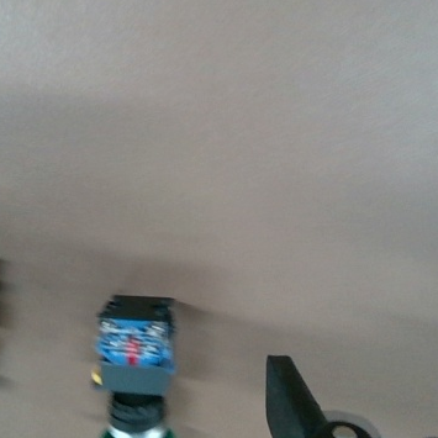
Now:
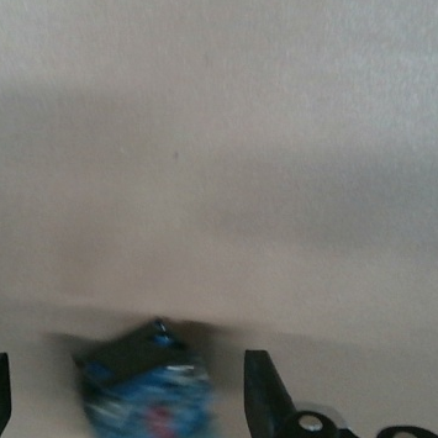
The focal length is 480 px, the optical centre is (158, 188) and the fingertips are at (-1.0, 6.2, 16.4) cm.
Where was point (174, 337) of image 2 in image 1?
[169, 311]
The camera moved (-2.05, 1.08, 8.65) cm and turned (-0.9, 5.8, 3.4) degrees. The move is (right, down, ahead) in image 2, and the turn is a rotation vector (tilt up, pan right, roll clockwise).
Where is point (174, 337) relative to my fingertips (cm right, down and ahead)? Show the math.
Same point in image 1: (169, 311)
Lens distortion: small
With the camera's turn undone = (169, 311) rotated by (0.9, -5.8, -3.4) degrees = (127, 304)
Parallax in x = 127 - 174 = -47 px
Pixels from centre = 127 - 158 = -31 px
Depth = (focal length · move right - pixels from centre · move ahead) / parallax = (480 · (-2.05) - (-31) · 8.65) / (-47) = (-984 - (-268.15)) / (-47) = -715.85 / (-47) = 15.2 cm
Right of the camera = (x - centre x) · depth / focal length = (174 - 158) · 15.2 / 480 = 0.5 cm
Down from the camera = (y - centre y) · depth / focal length = (337 - 188) · 15.2 / 480 = 4.7 cm
Offset = (right, down, depth) - fingertips = (0.5, 4.7, 15.2) - (-1.0, 6.2, 16.4) = (1.5, -1.5, -1.2) cm
Between the fingers? maybe
